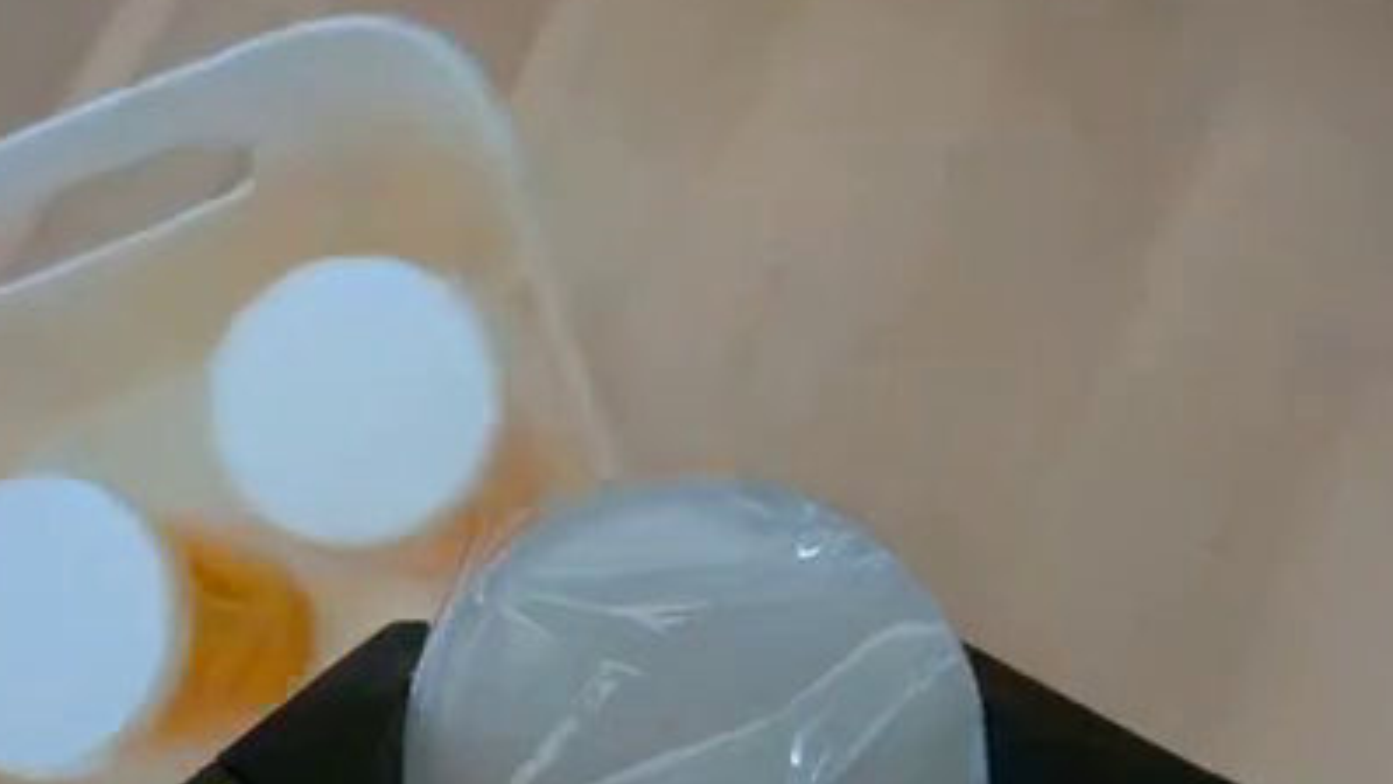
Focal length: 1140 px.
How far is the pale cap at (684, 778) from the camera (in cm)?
8.7
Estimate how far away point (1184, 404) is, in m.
0.231
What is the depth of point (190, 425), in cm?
24.5
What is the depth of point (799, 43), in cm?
24.9
